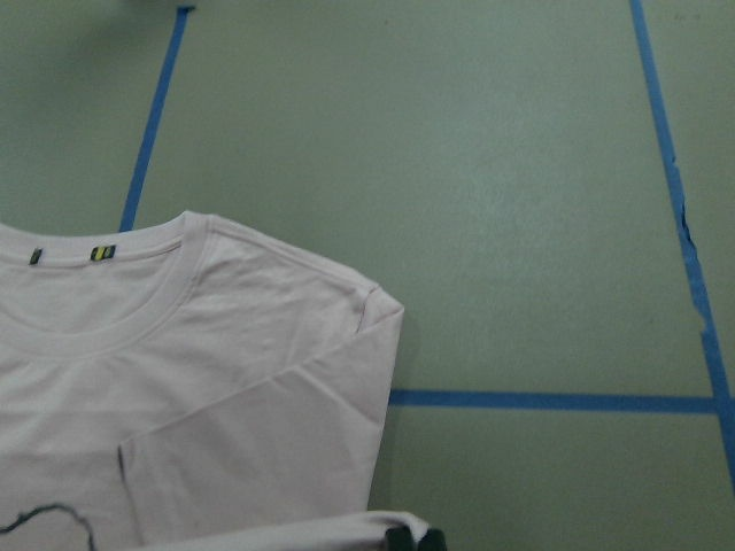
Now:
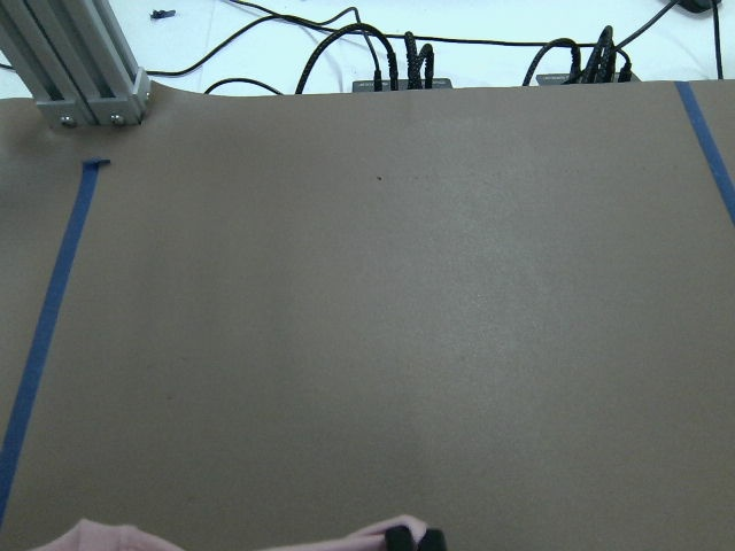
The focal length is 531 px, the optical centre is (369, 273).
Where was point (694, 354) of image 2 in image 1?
[595, 125]
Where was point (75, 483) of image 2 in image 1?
[183, 183]
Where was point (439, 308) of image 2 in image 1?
[422, 94]
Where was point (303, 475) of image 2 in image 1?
[325, 183]
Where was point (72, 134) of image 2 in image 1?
out of view
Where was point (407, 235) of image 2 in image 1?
[405, 50]
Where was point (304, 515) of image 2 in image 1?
[324, 203]
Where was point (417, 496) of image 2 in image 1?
[396, 196]
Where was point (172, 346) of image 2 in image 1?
[242, 112]
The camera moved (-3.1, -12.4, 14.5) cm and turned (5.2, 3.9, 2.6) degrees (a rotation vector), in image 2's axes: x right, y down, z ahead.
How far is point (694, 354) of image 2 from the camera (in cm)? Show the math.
Same point in image 1: (595, 125)
Lens distortion: small
Corrected for the turn = (595, 125) rotated by (-5.2, -3.9, -2.6) degrees = (544, 170)
Disparity in y = 170 - 354 = -184 px
Pixels from centre = 170 - 273 = -103 px
Depth = (focal length * move down - pixels from centre * move ahead) / disparity = (531 * (-12.4) - (-103) * 14.5) / (-184) = (-6584.4 - (-1493.5)) / (-184) = -5090.9 / (-184) = 27.7 cm
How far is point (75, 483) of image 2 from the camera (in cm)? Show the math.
Same point in image 1: (183, 183)
Lens distortion: small
Corrected for the turn = (183, 183) rotated by (-5.2, -3.9, -2.6) degrees = (141, 240)
Disparity in y = 240 - 483 = -243 px
Pixels from centre = 240 - 273 = -33 px
Depth = (focal length * move down - pixels from centre * move ahead) / disparity = (531 * (-12.4) - (-33) * 14.5) / (-243) = (-6584.4 - (-478.5)) / (-243) = -6105.9 / (-243) = 25.1 cm
